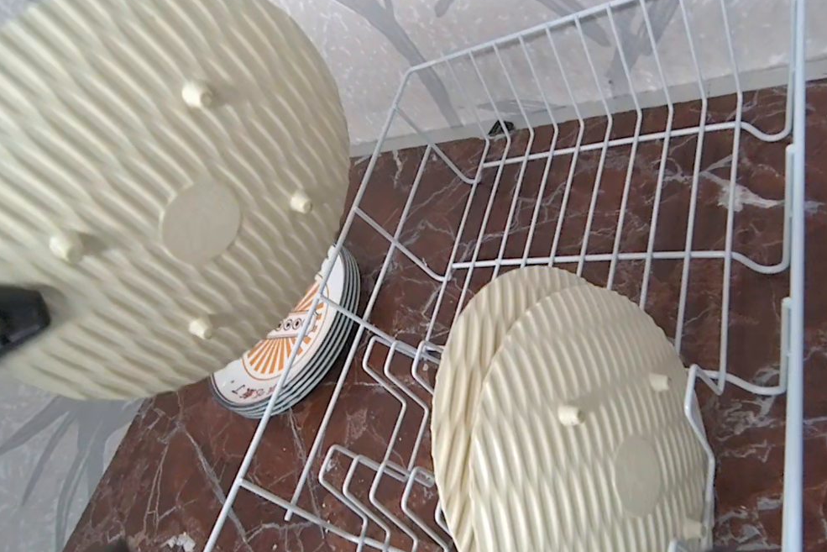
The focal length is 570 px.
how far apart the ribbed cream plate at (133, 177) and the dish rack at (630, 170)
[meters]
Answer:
0.403 meters
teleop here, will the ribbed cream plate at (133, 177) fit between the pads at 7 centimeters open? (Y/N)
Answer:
N
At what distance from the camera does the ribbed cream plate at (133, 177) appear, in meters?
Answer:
0.211 meters
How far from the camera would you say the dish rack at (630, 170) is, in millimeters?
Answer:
485 millimeters
